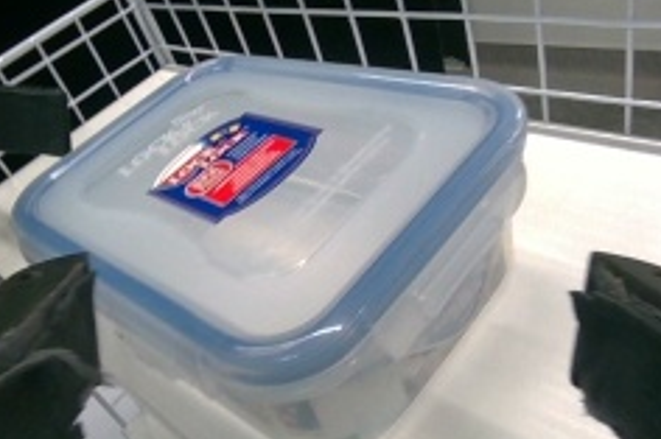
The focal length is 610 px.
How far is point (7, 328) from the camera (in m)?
0.073
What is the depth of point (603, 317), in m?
0.088
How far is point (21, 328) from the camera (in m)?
0.074
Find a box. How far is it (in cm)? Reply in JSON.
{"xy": [287, 205], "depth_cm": 13.7}
